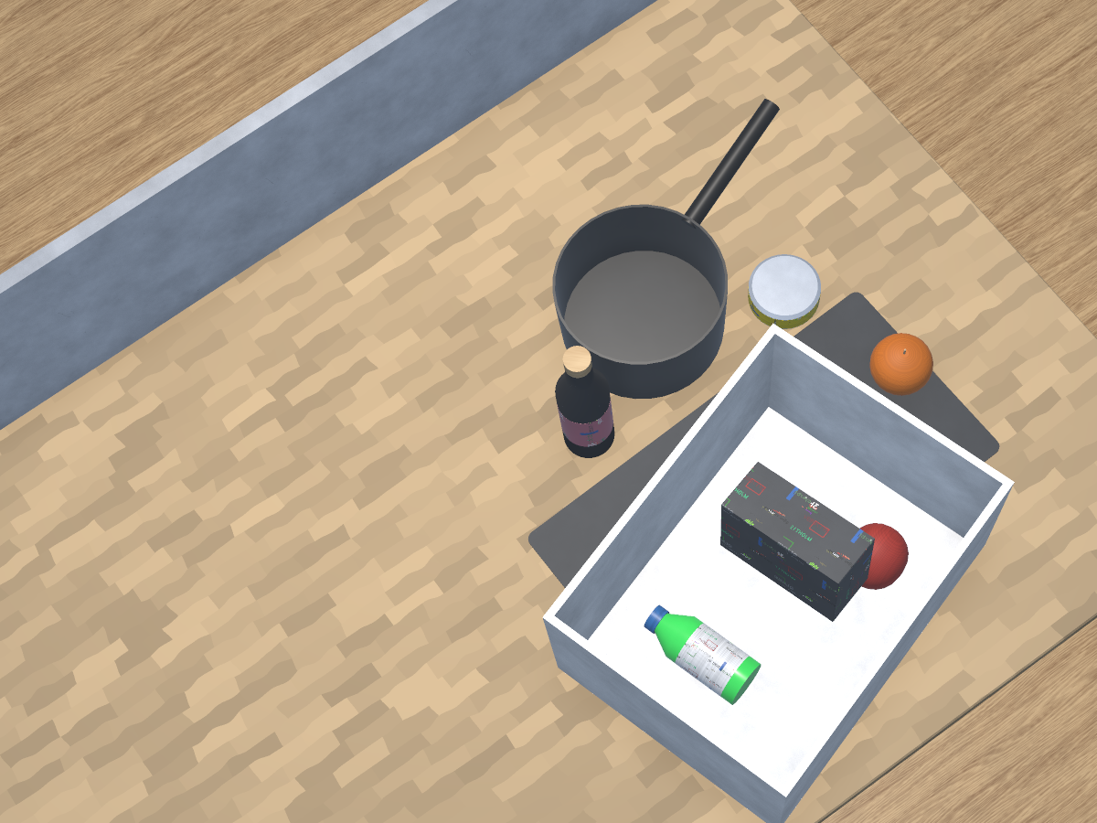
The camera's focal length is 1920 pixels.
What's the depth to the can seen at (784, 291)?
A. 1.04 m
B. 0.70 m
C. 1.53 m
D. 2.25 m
D.
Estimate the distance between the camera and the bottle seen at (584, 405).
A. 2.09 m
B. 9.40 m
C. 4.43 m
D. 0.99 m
A.
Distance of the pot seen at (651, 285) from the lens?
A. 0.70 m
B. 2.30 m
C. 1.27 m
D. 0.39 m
B.
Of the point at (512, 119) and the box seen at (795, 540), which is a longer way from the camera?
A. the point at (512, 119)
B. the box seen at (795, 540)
A.
